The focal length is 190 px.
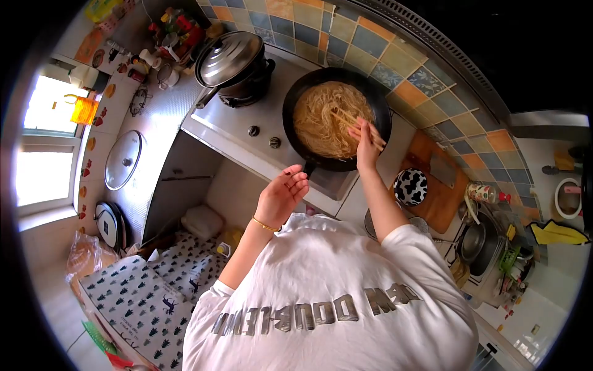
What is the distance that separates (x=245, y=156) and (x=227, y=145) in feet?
0.29

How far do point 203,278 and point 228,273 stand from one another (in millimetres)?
637

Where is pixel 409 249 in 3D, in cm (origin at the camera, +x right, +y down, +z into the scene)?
(20.5, 11.7, 32.4)

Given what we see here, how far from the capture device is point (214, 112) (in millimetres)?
2218

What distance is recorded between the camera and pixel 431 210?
0.68m

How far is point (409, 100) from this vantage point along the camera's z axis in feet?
1.77

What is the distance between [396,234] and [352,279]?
184 mm

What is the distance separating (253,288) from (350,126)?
44.8 centimetres

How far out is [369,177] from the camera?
16.76 inches

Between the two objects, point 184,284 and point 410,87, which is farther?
point 184,284

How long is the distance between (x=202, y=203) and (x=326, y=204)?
104.9 cm

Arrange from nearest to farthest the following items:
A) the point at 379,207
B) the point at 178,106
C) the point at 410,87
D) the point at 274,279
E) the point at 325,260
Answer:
the point at 274,279 < the point at 325,260 < the point at 379,207 < the point at 410,87 < the point at 178,106

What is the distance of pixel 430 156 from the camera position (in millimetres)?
660

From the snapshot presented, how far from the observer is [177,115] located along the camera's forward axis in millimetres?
656

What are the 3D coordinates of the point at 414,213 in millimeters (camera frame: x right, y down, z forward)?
(440, 94, 680)

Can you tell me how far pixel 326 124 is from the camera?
57.1 cm

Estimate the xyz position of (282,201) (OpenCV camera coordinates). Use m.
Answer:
(-0.048, 0.021, 0.384)

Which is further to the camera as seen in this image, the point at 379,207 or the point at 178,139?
the point at 178,139

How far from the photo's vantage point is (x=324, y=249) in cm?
32.6

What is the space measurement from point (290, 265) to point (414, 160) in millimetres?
607

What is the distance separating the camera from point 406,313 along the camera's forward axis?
17.1 centimetres

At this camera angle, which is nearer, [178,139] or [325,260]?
[325,260]

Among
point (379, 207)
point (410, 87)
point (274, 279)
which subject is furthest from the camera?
point (410, 87)
